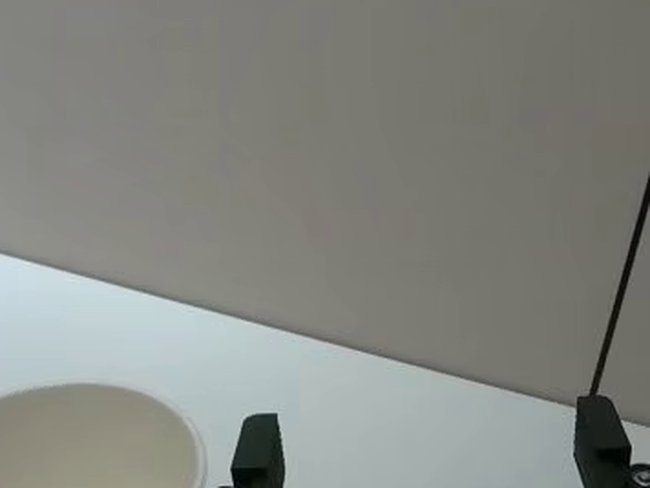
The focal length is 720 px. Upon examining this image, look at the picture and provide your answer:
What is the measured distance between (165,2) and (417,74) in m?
0.154

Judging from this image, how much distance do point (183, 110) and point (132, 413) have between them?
0.242 m

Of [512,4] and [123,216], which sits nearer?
[512,4]

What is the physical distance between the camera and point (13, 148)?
516 mm

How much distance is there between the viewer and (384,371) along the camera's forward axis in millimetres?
458

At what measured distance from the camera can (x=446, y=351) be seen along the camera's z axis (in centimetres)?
45.3

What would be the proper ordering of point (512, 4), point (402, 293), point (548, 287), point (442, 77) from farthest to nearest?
point (402, 293) > point (548, 287) > point (442, 77) > point (512, 4)

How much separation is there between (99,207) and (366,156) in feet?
0.666

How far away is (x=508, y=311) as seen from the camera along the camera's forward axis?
16.59 inches

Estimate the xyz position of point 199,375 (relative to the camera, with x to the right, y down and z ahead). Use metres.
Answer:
(-0.075, 0.080, 0.455)

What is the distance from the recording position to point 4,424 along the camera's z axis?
255 mm

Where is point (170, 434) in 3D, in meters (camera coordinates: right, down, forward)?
(-0.049, 0.061, 0.242)

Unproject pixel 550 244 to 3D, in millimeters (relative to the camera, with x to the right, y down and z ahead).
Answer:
(126, 0, 391)

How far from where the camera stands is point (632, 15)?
0.320m

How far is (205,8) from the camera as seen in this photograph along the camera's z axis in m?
0.411

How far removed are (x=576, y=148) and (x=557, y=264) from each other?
70 mm

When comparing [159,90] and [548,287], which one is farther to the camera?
[159,90]

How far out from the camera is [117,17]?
43.6cm

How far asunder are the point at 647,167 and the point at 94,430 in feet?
0.912

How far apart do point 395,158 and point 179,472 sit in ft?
0.734

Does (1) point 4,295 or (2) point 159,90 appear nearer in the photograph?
(2) point 159,90

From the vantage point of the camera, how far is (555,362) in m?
0.424

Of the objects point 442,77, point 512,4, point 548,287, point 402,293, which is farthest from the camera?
point 402,293
